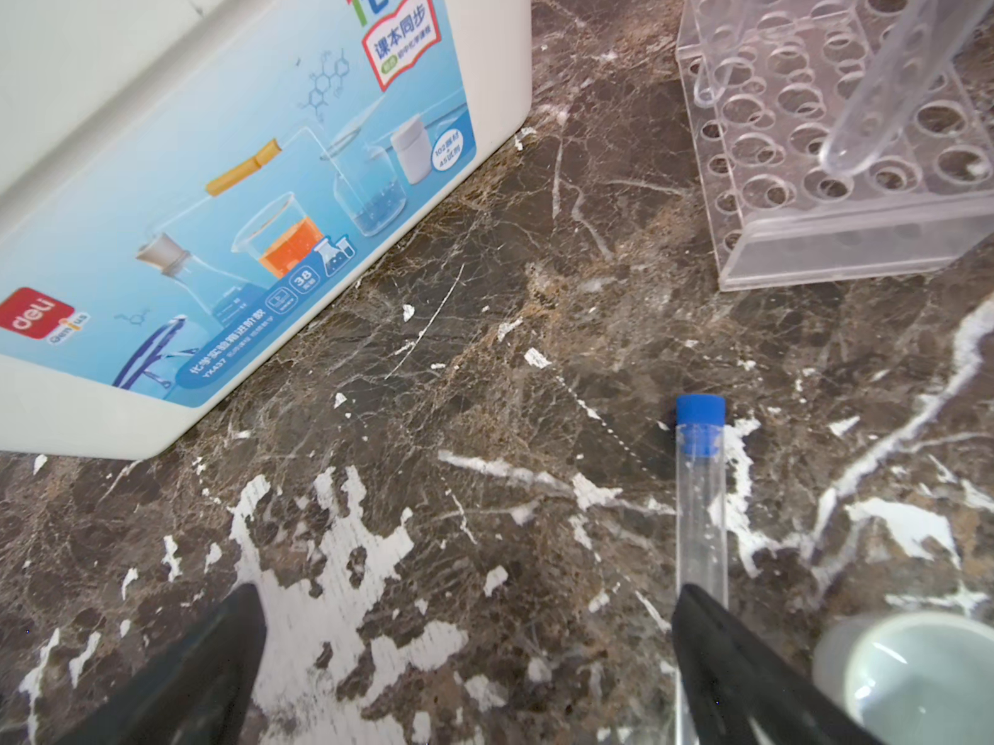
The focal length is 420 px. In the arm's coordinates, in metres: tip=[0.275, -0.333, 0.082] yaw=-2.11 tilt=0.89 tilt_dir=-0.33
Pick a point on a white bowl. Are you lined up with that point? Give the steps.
White bowl: pixel (947, 676)
Going straight down, the gripper lands at: (506, 589)
Offset right in the picture ≈ 0.121 m
Offset up in the picture ≈ -0.017 m
Picture right, in the arm's axes = (cos(yaw), sin(yaw)) = (cos(-2.11), sin(-2.11)) = (-0.513, -0.858)
Picture up, in the arm's axes = (-sin(yaw), cos(yaw)) = (0.858, -0.513)
Move = offset right × picture right + offset up × picture up = 0.121 × (-0.513, -0.858) + (-0.017) × (0.858, -0.513) = (-0.077, -0.095) m
Goal = tip + move = (0.275, -0.333) + (-0.077, -0.095) = (0.198, -0.428) m
Distance to move = √((-0.077)² + (-0.095)²) = 0.122 m
Lined up (within 0.02 m)? 0.122 ≥ 0.02, so no
